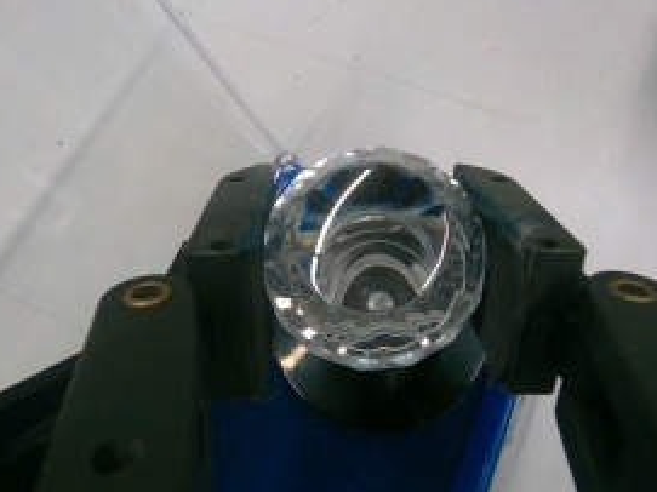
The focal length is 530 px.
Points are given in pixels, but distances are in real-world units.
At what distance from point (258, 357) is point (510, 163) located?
11.5 cm

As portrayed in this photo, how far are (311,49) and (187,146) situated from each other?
0.057 metres

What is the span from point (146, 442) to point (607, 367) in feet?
0.187

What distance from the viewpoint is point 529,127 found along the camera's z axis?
17.2cm

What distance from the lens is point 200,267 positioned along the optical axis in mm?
81

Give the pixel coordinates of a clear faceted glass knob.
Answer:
(374, 275)

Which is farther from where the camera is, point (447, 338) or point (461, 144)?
point (461, 144)

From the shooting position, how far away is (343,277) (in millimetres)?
102

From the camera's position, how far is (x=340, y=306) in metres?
0.100

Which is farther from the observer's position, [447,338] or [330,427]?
[330,427]

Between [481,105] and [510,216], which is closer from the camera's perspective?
[510,216]

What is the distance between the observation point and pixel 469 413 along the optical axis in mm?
124

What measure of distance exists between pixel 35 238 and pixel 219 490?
102mm

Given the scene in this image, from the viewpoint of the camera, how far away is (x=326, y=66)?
0.611ft

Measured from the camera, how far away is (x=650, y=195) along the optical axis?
0.160 m

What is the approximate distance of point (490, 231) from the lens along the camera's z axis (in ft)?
0.311

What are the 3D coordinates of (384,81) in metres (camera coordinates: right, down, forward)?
(0.020, -0.058, 0.183)

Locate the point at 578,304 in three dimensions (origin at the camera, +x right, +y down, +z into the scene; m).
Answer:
(0.039, 0.009, 0.081)
